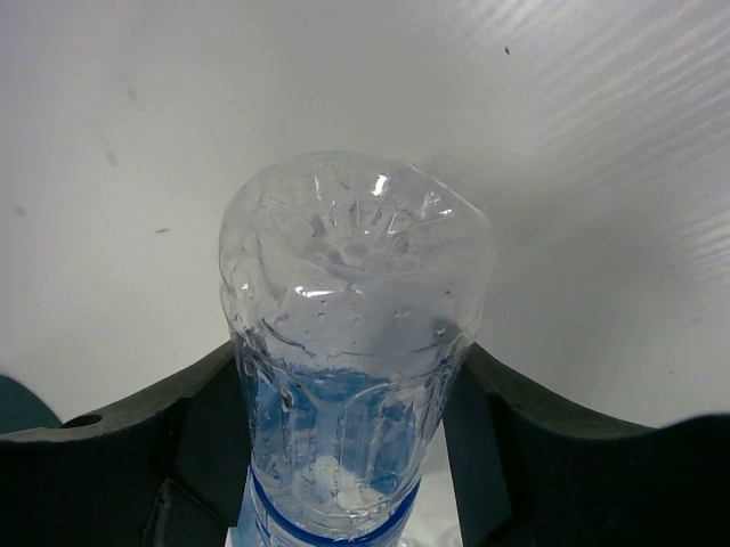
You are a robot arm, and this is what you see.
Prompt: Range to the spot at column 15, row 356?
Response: roughly 16.5 inches

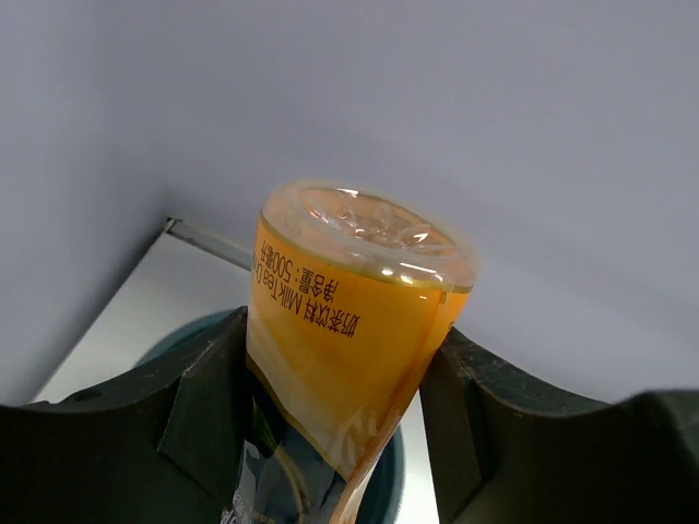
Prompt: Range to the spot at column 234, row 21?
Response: roughly 16.2 inches

